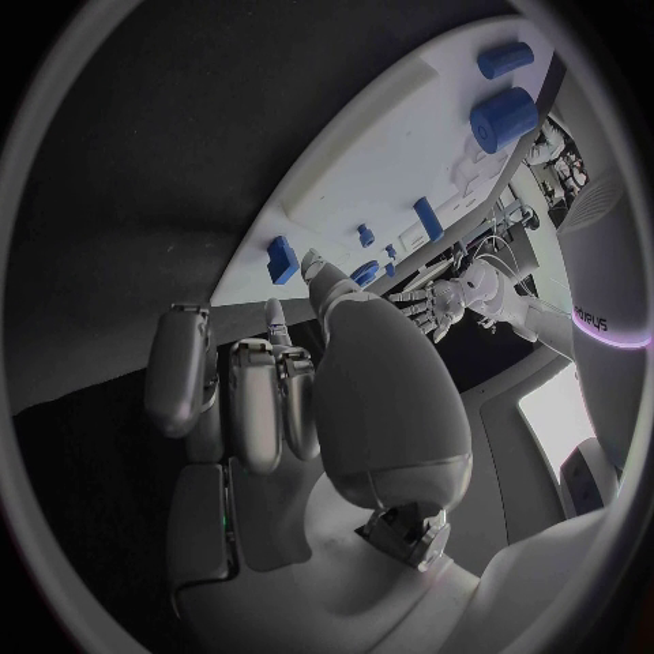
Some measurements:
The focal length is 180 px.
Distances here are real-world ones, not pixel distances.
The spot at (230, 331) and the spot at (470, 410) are 3331 mm apart.
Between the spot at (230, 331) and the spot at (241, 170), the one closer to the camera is the spot at (241, 170).
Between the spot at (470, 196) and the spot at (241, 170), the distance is 320 mm.
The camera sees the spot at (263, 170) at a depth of 87 mm.
